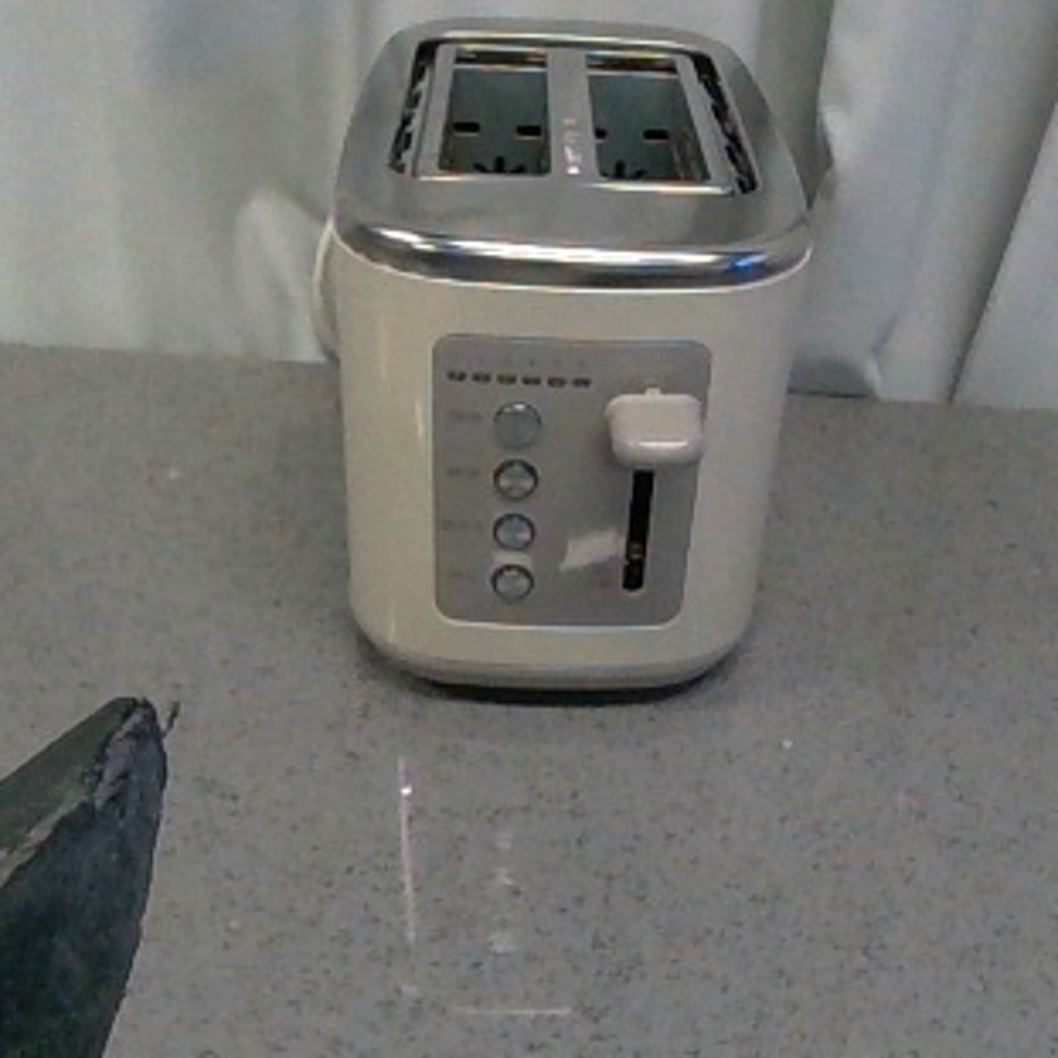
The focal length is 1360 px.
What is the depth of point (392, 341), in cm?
41.5
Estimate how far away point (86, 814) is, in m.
0.085
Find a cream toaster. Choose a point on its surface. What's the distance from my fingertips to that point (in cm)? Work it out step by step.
Where the fingertips would meet: pixel (724, 746), depth ~ 10.2 cm
Cream toaster: pixel (563, 260), depth ~ 39.5 cm
Ahead = object depth - fingertip depth = 39.5 - 10.2 = 29.3 cm
Right of the fingertips ~ -1.7 cm
Down from the fingertips ~ -8.8 cm
Distance = sqrt(ahead**2 + right**2 + down**2) = sqrt(29.3**2 + (-1.7)**2 + (-8.8)**2) = 30.6 cm
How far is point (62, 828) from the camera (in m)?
0.082
